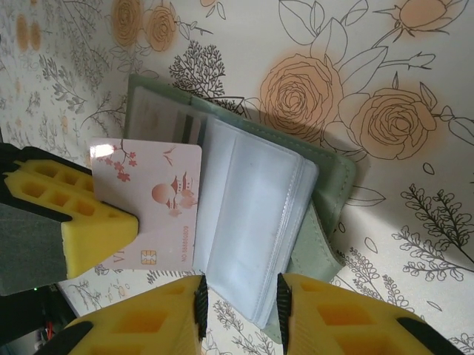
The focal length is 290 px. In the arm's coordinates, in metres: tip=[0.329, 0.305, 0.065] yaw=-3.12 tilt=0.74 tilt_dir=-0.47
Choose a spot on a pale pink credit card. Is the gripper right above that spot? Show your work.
Pale pink credit card: at (159, 195)
Going straight down, the gripper lands at: (300, 250)
Error right in the image ≈ -0.074 m
Error up in the image ≈ 0.020 m
Image right, in the arm's axes = (cos(yaw), sin(yaw)) = (cos(-3.12), sin(-3.12)) = (-1.000, -0.022)
Image up, in the arm's axes = (-sin(yaw), cos(yaw)) = (0.022, -1.000)
Move = error right · image right + error up · image up = -0.074 · (-1.000, -0.022) + 0.020 · (0.022, -1.000) = (0.074, -0.018) m
Target = tip + move = (0.329, 0.305) + (0.074, -0.018) = (0.403, 0.287) m
Distance to move = √(0.074² + (-0.018)²) = 0.076 m
Lined up (within 0.02 m)? 0.076 ≥ 0.02, so no
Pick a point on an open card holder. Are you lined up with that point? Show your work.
Open card holder: at (333, 200)
Going straight down, the gripper lands at: (300, 250)
Error right in the image ≈ 0.009 m
Error up in the image ≈ 0.021 m
Image right, in the arm's axes = (cos(yaw), sin(yaw)) = (cos(-3.12), sin(-3.12)) = (-1.000, -0.022)
Image up, in the arm's axes = (-sin(yaw), cos(yaw)) = (0.022, -1.000)
Move = error right · image right + error up · image up = 0.009 · (-1.000, -0.022) + 0.021 · (0.022, -1.000) = (-0.009, -0.021) m
Target = tip + move = (0.329, 0.305) + (-0.009, -0.021) = (0.320, 0.284) m
Distance to move = √((-0.009)² + (-0.021)²) = 0.023 m
Lined up (within 0.02 m)? 0.023 ≥ 0.02, so no
